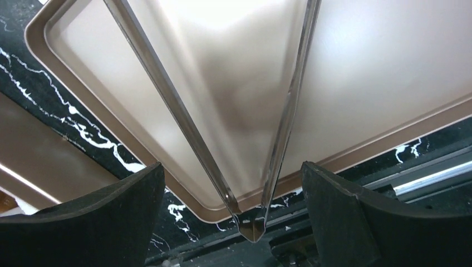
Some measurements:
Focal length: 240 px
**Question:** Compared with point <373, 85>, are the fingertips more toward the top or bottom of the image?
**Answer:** bottom

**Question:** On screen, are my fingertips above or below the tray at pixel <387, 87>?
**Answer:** below

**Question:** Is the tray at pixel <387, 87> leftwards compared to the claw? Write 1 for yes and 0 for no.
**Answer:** 0

